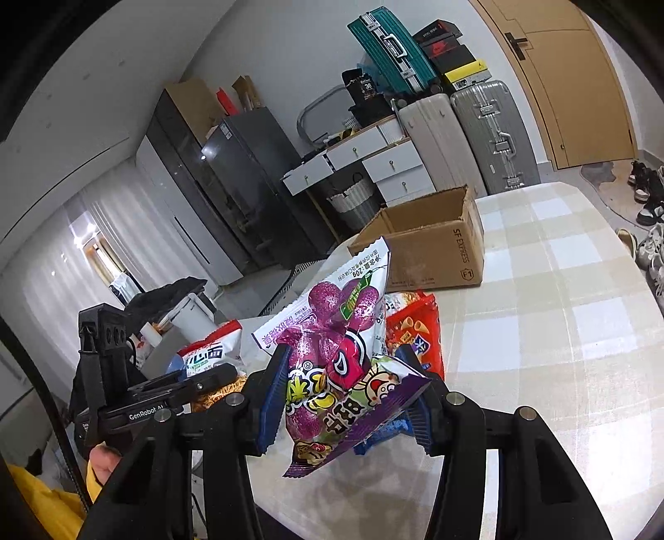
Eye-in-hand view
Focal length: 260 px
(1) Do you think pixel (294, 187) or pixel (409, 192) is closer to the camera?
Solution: I'd say pixel (409, 192).
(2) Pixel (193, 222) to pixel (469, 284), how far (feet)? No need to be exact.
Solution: I'd say 12 ft.
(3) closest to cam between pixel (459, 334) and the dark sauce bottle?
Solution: This photo doesn't show any dark sauce bottle.
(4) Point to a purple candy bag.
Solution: (336, 374)
